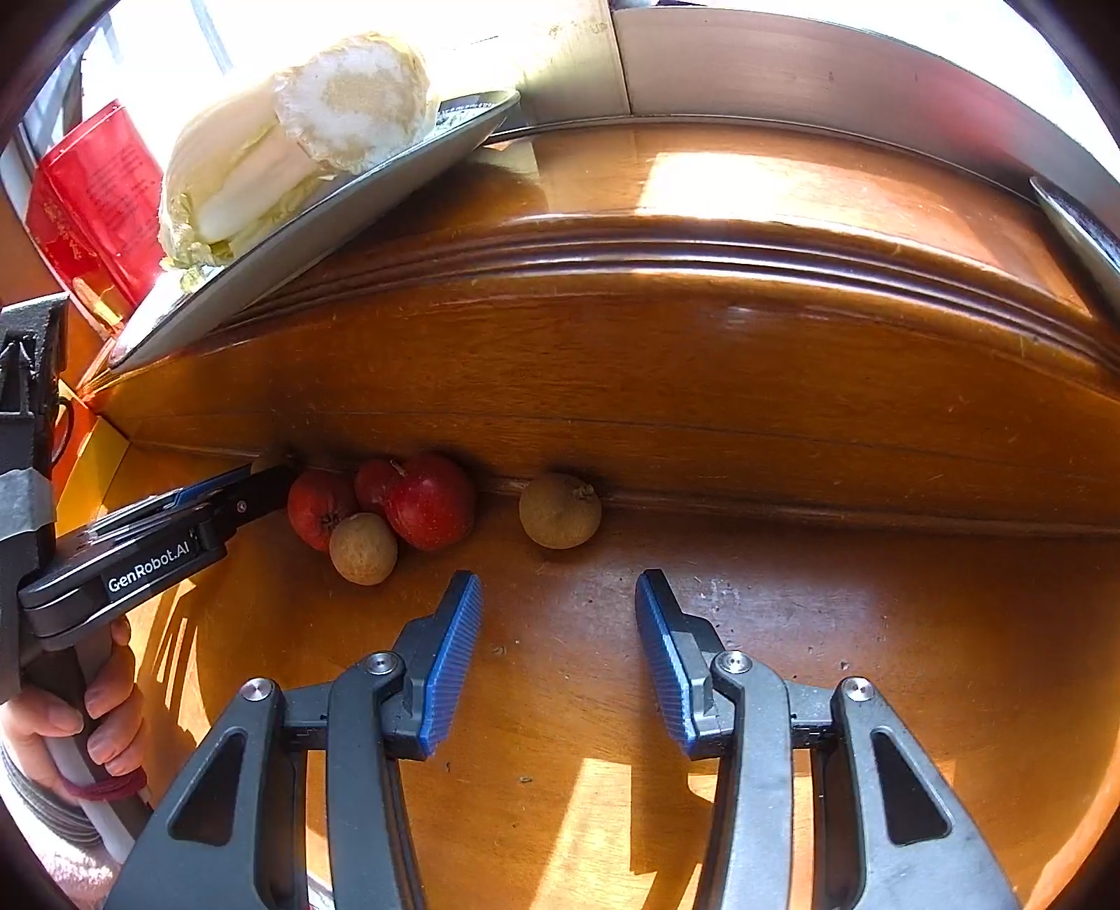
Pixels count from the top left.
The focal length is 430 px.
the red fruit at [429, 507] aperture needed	31 millimeters
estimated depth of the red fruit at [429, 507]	136 millimeters
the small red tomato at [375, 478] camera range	153 millimeters
